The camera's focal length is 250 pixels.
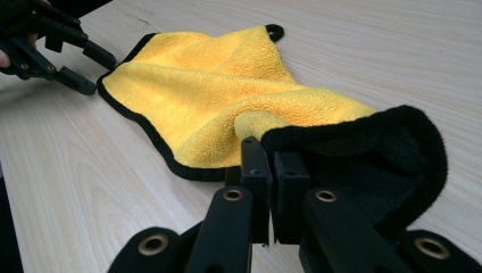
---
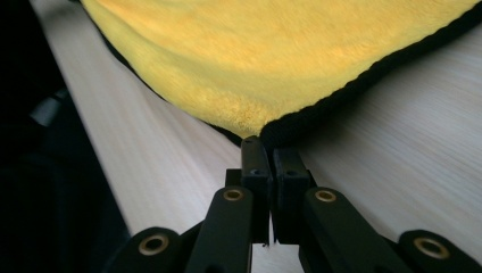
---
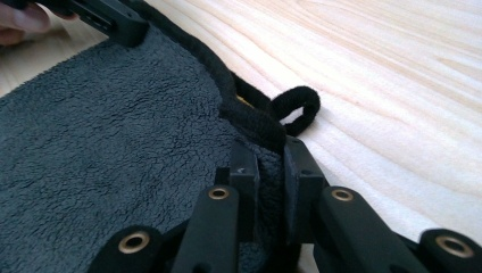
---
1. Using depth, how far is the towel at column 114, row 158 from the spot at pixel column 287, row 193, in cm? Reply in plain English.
My estimate is 7.8 cm.
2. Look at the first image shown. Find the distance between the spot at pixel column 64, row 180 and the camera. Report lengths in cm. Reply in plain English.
It's about 23.7 cm away.
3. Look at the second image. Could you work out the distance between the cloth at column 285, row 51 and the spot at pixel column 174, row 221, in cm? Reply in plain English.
I get 13.3 cm.
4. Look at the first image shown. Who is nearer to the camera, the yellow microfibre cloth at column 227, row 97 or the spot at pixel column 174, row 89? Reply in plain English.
The yellow microfibre cloth at column 227, row 97 is closer.
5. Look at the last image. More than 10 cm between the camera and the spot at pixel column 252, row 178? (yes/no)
No
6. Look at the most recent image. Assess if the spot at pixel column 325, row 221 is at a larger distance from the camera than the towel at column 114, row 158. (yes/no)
No
